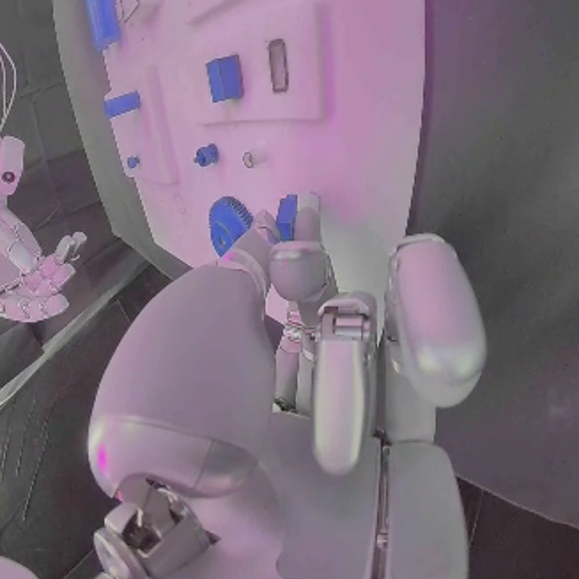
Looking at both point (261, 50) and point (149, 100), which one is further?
point (149, 100)

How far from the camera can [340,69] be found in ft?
0.334

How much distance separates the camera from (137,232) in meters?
0.451

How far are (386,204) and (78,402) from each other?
1029mm

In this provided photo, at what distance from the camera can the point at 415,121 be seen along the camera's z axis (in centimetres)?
9.7

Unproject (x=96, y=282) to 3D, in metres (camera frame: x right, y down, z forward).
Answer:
(-1.025, -0.019, 1.009)

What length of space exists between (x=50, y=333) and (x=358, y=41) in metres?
1.436

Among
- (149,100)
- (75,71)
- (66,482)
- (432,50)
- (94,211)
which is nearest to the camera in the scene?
(432,50)

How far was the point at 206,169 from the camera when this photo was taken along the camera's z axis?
205 mm

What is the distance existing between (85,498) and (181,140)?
0.814 meters

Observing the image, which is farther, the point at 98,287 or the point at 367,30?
the point at 98,287

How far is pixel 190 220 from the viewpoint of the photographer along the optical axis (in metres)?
0.270

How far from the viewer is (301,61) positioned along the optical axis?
0.338 ft

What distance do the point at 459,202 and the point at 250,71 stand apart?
5.28 inches

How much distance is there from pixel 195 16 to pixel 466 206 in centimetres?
19.6

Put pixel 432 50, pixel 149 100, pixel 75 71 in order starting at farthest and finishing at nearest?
1. pixel 75 71
2. pixel 149 100
3. pixel 432 50

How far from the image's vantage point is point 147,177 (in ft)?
0.848

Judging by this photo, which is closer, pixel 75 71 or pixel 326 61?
pixel 326 61

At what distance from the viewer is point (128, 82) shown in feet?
0.614

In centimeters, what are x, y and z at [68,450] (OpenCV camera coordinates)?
(-71.0, 45.2, 50.7)

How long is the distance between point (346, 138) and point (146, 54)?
0.215 meters

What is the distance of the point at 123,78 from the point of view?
20.5cm

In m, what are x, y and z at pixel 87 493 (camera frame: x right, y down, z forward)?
(-0.565, 0.500, 0.445)
